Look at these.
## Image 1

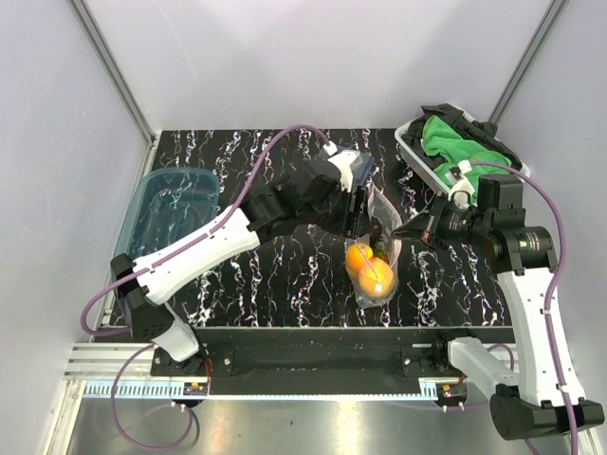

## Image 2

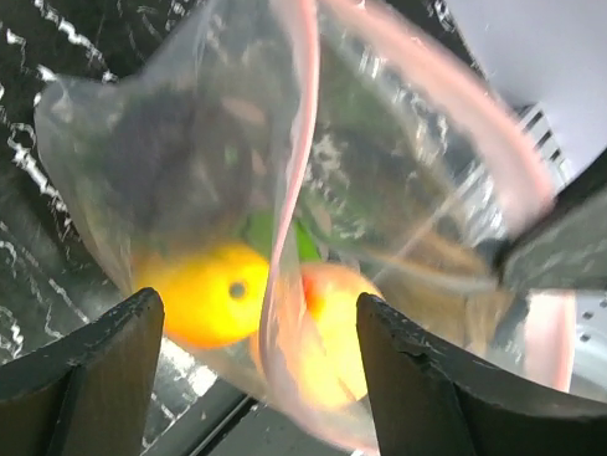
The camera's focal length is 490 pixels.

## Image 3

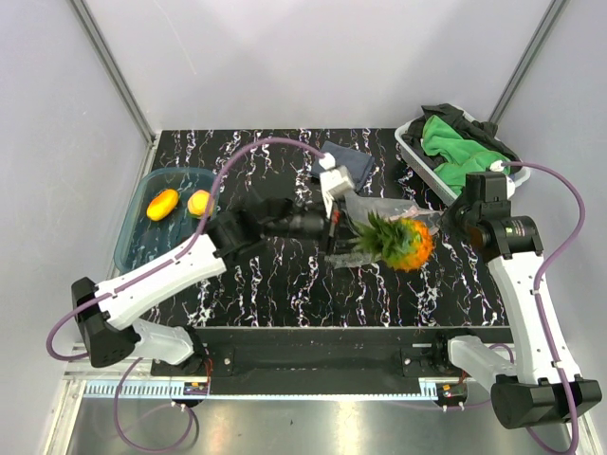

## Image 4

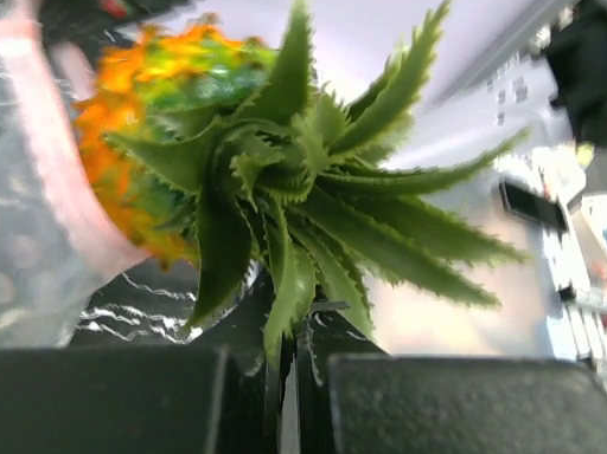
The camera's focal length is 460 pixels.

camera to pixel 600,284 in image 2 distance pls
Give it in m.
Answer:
0.151 m
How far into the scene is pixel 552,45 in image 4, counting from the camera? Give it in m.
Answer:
0.348 m
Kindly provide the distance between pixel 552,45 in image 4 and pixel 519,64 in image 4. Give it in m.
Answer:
0.026 m
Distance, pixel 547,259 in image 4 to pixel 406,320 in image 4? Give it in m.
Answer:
0.324 m
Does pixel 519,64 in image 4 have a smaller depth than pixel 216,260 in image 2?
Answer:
no
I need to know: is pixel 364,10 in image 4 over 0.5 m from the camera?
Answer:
yes
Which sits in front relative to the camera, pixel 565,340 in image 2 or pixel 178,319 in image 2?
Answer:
pixel 565,340 in image 2
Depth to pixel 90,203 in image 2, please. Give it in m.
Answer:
0.367 m
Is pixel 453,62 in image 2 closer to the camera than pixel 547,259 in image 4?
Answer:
yes
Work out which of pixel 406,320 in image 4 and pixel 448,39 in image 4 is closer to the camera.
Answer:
pixel 406,320 in image 4
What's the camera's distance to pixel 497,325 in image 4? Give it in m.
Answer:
0.649 m
